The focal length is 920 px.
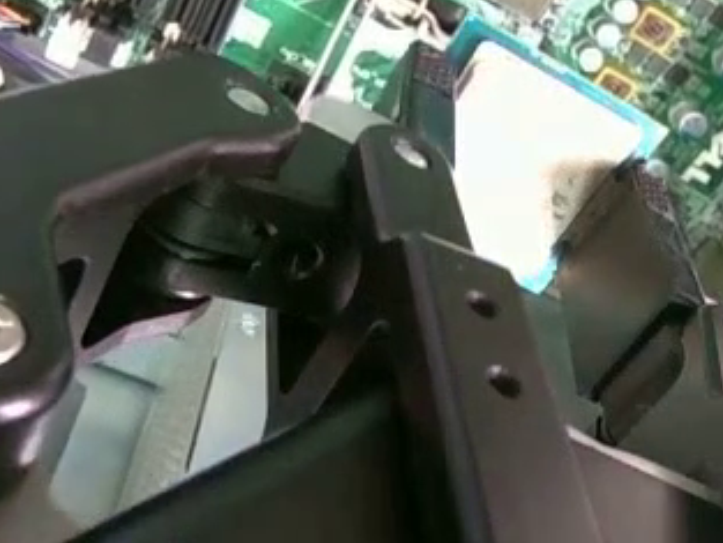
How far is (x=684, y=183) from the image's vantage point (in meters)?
0.26

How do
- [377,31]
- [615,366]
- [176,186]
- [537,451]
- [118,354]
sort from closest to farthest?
[537,451]
[176,186]
[615,366]
[377,31]
[118,354]

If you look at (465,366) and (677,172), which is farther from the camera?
(677,172)

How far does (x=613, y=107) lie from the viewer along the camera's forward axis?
148 mm

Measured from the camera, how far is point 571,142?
151mm

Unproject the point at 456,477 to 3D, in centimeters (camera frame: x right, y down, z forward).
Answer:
(0.7, 1.6, 7.1)

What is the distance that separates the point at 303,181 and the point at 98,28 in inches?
5.68

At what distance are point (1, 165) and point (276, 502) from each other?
0.129 ft

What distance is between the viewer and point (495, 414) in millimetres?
78

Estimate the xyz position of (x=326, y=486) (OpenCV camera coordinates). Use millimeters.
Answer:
(-3, 17, 73)

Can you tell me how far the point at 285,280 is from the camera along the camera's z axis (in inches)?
4.55

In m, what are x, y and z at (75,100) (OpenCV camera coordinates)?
(-0.029, -0.017, 0.097)

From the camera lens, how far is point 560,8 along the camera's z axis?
234 mm

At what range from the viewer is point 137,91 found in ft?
0.34

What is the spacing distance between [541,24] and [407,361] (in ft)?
0.57

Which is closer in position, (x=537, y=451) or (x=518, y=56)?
(x=537, y=451)

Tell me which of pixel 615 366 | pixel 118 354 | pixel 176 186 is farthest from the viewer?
pixel 118 354

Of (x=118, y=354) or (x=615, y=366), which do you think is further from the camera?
(x=118, y=354)

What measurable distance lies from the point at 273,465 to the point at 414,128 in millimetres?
68

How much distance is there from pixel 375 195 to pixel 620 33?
15.1cm

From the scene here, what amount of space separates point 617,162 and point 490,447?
3.56 inches

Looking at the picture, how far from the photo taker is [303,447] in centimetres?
7.6

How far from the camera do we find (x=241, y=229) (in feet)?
0.36
